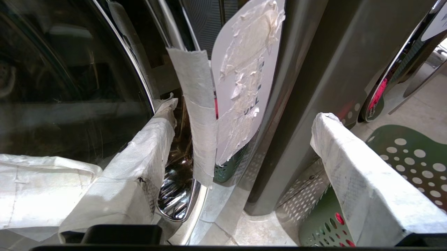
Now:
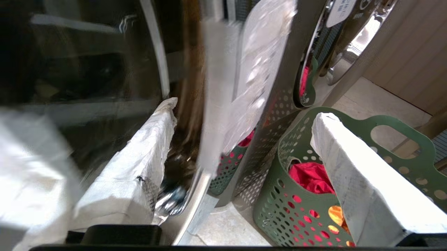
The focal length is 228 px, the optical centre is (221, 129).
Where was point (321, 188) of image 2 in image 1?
hidden
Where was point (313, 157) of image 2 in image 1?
hidden
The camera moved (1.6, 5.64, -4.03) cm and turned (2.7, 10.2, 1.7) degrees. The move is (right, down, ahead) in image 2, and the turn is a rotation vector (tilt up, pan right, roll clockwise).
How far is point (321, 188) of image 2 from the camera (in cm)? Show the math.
Same point in image 1: hidden, so can't triangulate
Estimated depth ≈ 55.1 cm
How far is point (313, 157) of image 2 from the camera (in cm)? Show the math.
Same point in image 1: hidden, so can't triangulate
Estimated depth ≈ 62.2 cm
